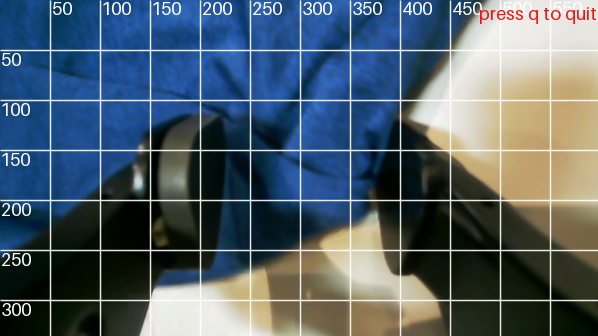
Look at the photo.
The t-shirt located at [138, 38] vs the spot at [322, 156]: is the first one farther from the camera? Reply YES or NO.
YES
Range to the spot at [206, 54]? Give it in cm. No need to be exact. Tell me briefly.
Estimated at 12 cm.
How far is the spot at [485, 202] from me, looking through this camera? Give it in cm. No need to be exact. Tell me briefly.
Roughly 8 cm from the viewpoint.
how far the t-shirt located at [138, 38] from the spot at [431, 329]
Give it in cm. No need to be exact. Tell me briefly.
It comes to 14 cm.
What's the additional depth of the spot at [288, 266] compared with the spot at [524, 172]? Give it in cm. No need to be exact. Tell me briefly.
The spot at [288, 266] is 3 cm farther back.
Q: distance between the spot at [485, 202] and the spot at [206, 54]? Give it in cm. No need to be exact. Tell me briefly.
Close to 10 cm.
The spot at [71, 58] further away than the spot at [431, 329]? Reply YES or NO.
YES
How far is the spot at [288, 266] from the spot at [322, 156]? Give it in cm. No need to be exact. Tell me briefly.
~5 cm
